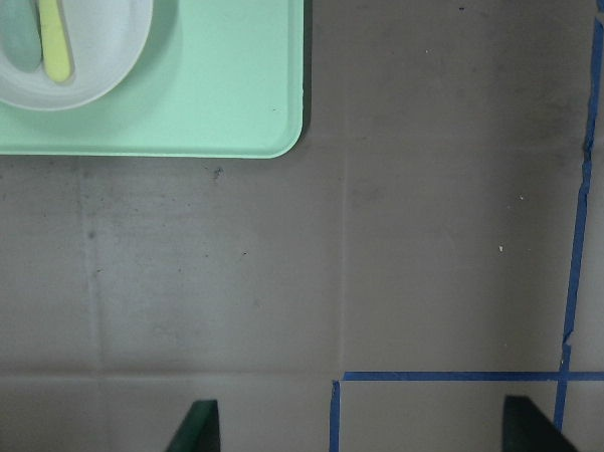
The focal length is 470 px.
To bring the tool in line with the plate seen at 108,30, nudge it left.
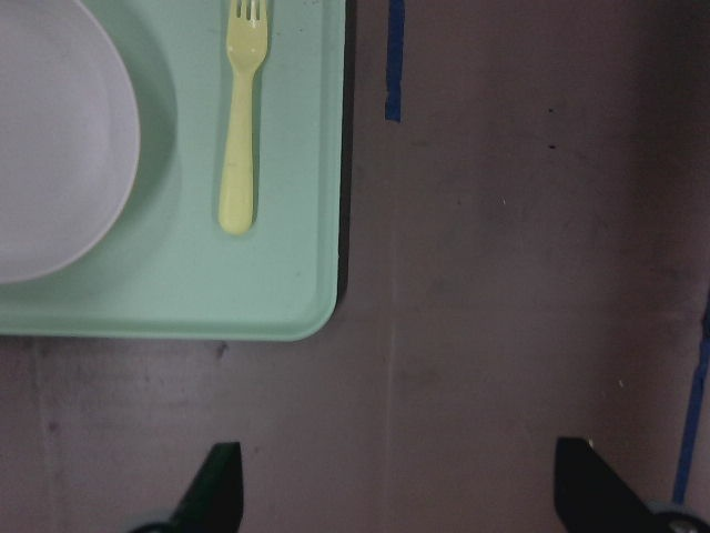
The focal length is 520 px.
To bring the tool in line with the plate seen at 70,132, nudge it left.
